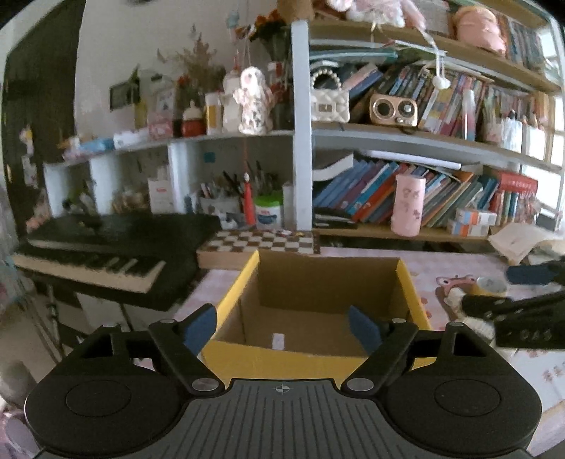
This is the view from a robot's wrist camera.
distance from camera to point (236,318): 34cm
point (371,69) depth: 58cm
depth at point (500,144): 53cm
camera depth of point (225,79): 55cm
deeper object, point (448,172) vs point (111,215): point (111,215)
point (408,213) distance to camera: 66cm
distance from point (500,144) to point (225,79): 78cm
